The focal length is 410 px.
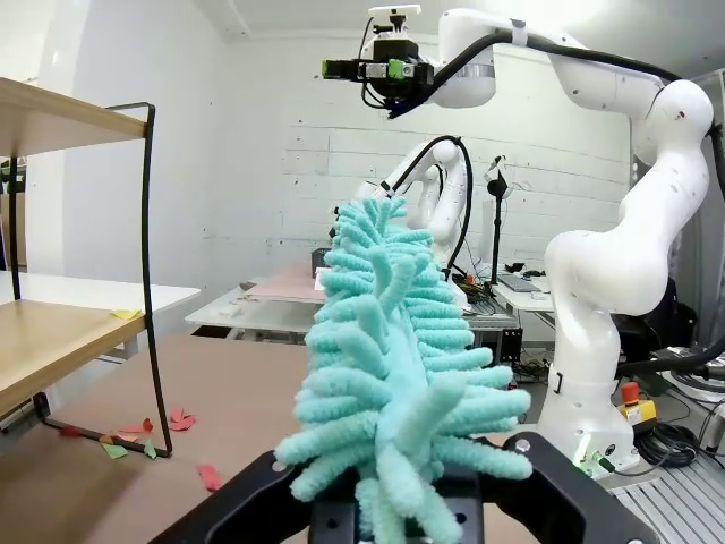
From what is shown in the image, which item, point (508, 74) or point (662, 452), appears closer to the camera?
point (662, 452)

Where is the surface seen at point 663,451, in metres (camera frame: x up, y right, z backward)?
(-0.295, 0.542, -0.582)

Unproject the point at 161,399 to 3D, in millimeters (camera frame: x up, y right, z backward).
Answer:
(-109, -214, -371)

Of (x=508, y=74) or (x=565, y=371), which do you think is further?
(x=508, y=74)

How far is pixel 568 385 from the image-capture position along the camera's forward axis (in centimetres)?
57.1

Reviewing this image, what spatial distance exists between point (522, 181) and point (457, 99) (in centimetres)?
294.7

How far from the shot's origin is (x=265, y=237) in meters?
3.224

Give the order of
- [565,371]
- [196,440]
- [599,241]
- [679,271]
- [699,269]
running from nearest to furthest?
[196,440] < [599,241] < [565,371] < [699,269] < [679,271]

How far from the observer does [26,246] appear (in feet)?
4.729

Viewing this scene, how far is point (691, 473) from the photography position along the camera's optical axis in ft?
1.706

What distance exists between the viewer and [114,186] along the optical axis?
1805 mm

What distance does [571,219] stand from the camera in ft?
10.848

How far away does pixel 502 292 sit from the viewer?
1.893m

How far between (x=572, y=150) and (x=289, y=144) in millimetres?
2459

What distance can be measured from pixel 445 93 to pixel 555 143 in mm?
3165

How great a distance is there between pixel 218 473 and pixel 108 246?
6.304 feet

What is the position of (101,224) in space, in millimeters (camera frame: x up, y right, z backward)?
(339, -1350, -1724)

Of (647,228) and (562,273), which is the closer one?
(647,228)

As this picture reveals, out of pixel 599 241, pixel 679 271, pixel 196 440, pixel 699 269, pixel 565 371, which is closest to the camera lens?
pixel 196 440

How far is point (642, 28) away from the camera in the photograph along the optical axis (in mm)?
2036

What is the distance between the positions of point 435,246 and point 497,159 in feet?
2.528

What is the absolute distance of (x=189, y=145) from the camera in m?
2.612

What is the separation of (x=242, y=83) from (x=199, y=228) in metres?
1.256
